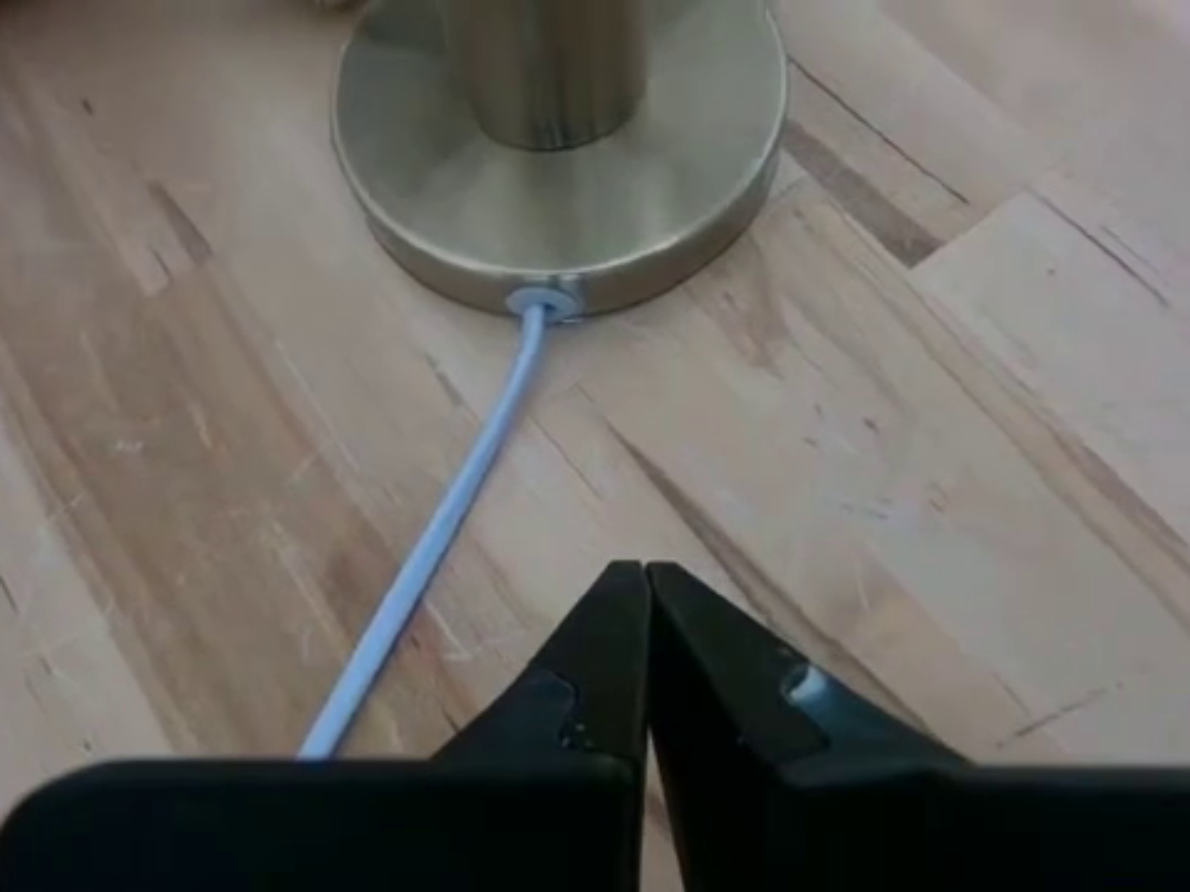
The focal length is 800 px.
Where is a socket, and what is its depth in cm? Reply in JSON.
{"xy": [556, 112], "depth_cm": 15.2}
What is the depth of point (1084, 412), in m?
0.149
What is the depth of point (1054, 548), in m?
0.141
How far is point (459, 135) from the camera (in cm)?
16.4
